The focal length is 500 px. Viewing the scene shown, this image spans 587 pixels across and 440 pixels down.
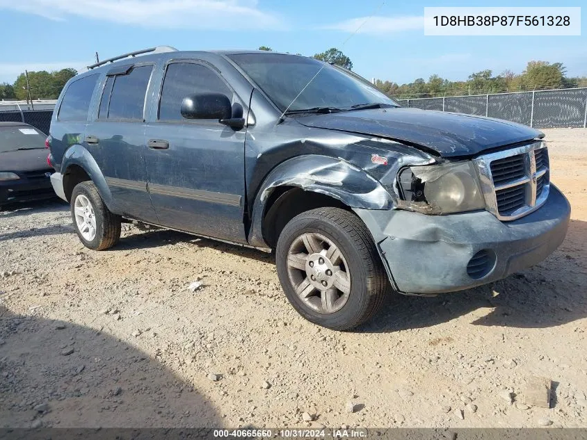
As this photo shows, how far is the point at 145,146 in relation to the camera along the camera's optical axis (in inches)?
172

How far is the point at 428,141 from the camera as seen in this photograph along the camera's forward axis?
113 inches

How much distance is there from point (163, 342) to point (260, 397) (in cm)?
94

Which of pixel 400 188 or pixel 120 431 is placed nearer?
pixel 120 431

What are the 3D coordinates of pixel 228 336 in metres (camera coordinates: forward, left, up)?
(3.31, 0.44, -0.78)

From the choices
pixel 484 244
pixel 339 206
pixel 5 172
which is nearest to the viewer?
pixel 484 244

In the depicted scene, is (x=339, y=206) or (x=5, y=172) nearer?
(x=339, y=206)

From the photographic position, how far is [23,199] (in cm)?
822

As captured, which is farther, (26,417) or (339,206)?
(339,206)

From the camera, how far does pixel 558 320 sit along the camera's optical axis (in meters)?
3.29

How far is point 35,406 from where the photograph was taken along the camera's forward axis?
2651mm

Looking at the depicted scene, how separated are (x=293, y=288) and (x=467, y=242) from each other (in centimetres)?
124

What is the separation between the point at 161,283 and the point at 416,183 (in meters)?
2.54

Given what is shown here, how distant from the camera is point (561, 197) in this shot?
365cm

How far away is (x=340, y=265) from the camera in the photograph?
3194 millimetres

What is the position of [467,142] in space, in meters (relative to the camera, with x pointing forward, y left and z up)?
(2.92, -1.02, 0.45)

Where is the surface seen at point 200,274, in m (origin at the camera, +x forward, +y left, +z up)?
(4.51, 0.85, -0.50)

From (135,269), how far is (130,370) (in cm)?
196

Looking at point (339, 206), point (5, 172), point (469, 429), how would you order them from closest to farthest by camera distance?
point (469, 429), point (339, 206), point (5, 172)

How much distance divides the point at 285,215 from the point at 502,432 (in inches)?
79.7

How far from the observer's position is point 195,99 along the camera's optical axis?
139 inches

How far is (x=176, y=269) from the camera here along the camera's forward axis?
4.71m

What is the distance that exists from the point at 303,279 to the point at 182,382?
41.8 inches
